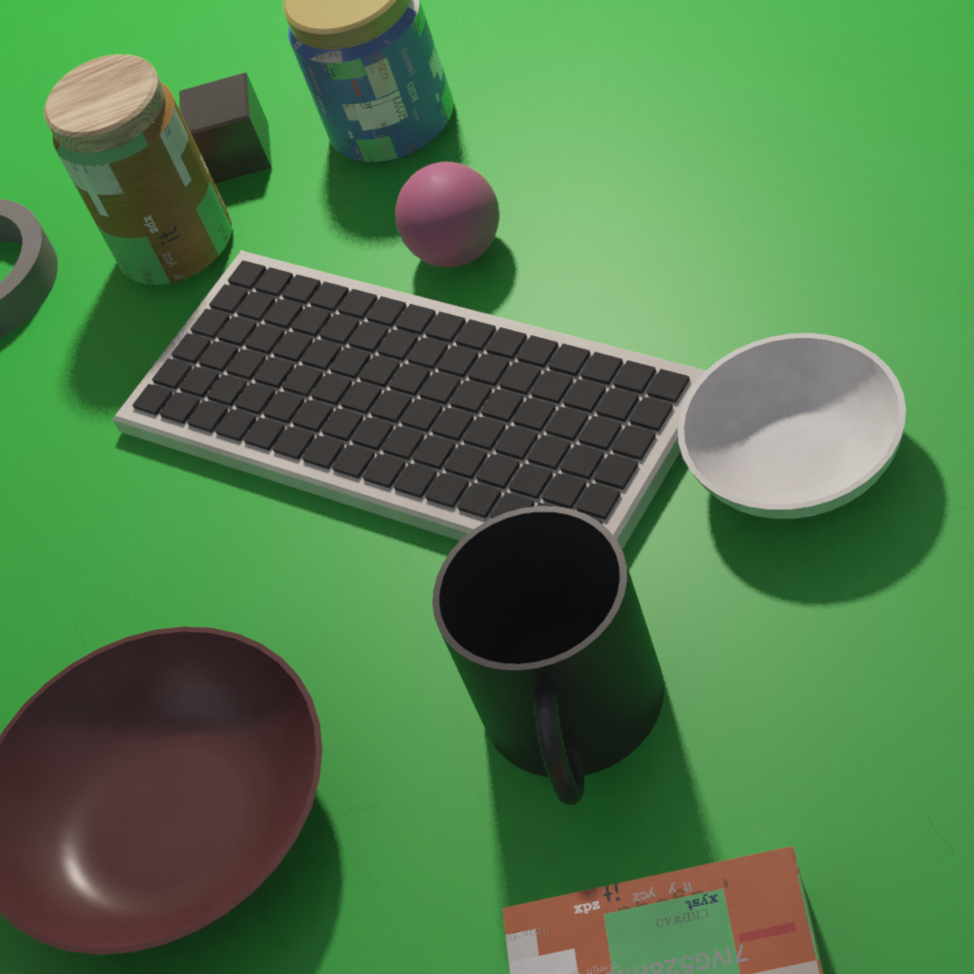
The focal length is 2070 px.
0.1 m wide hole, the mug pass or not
yes
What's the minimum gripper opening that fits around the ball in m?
0.055 m
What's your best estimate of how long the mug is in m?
0.122 m
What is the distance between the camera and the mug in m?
0.963 m
